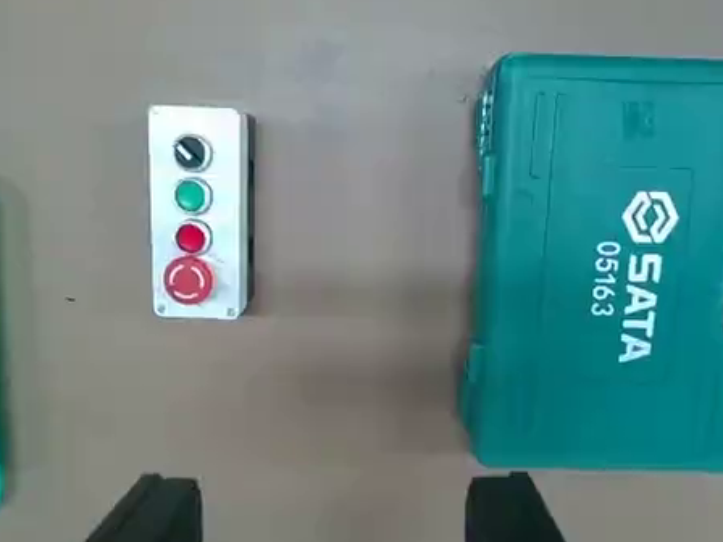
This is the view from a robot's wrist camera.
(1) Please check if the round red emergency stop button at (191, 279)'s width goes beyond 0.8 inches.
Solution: yep
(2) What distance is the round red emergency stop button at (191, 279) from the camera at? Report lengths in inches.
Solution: The camera sees the round red emergency stop button at (191, 279) at a depth of 19.3 inches.
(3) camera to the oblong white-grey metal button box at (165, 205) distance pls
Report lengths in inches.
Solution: The distance from the camera to the oblong white-grey metal button box at (165, 205) is 19.5 inches.
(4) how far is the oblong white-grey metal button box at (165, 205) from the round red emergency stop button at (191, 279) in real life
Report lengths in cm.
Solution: Measured in 3D, the distance from the round red emergency stop button at (191, 279) to the oblong white-grey metal button box at (165, 205) is 6.3 centimeters.
